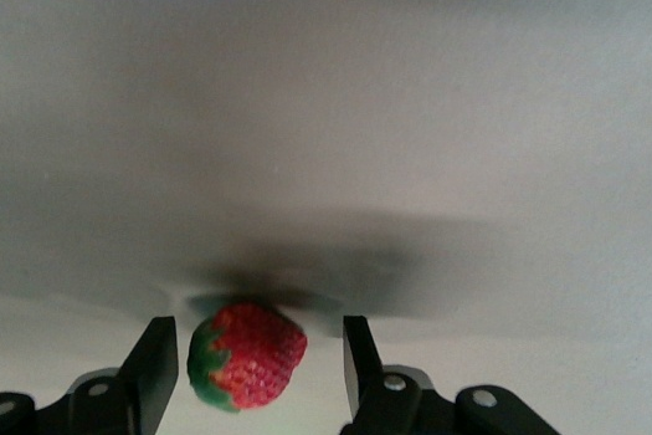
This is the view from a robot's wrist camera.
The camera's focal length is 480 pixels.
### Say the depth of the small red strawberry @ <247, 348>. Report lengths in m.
0.141 meters

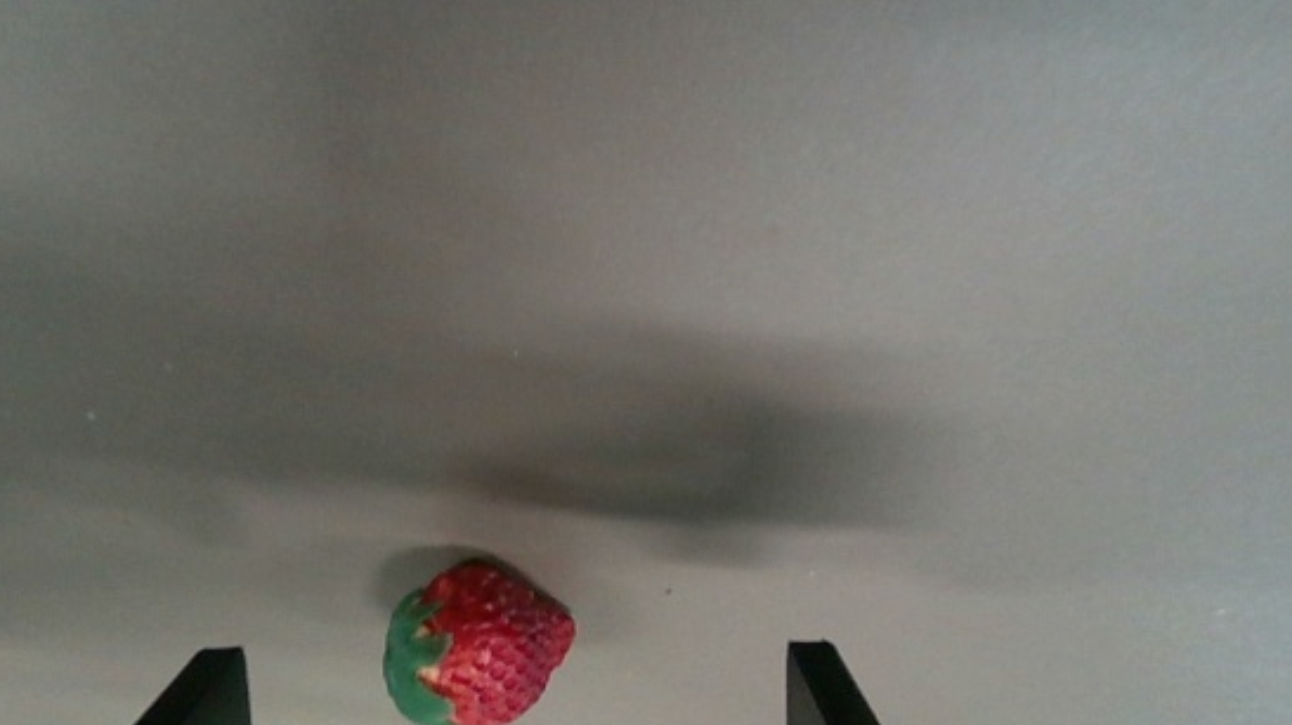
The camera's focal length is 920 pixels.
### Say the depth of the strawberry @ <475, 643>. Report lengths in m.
0.177 meters

